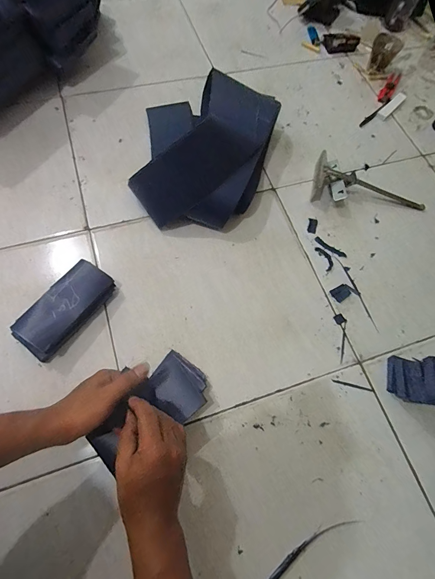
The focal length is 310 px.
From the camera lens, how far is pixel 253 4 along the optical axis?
37.68 inches

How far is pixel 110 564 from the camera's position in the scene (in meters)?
0.41

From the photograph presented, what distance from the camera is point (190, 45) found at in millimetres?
841

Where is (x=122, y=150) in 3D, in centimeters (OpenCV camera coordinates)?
(-21.4, -31.2, 69.1)

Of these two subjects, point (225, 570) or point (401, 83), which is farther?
point (401, 83)

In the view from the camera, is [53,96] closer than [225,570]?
No

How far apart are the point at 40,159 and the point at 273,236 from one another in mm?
529

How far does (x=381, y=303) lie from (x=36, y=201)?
2.339 ft

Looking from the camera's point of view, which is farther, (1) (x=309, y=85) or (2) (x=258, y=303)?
(1) (x=309, y=85)

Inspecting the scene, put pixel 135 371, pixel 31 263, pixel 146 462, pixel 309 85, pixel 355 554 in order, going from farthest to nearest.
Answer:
1. pixel 309 85
2. pixel 31 263
3. pixel 355 554
4. pixel 135 371
5. pixel 146 462

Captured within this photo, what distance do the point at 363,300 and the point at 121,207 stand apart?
20.08 inches

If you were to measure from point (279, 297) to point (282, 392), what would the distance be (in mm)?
171

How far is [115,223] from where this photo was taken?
619 mm

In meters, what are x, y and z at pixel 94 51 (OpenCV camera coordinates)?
(-0.304, -0.589, 0.761)

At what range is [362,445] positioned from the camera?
1.612 ft

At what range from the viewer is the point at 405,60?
88.6cm

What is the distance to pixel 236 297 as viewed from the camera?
22.60 inches

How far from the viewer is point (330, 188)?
673 millimetres

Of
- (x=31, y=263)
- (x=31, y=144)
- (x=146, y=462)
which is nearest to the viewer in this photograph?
(x=146, y=462)

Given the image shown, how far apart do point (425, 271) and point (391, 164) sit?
28.2cm

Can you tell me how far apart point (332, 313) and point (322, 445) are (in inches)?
8.86

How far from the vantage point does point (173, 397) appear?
44.9 centimetres

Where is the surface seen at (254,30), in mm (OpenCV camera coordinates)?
(110, -760, 902)
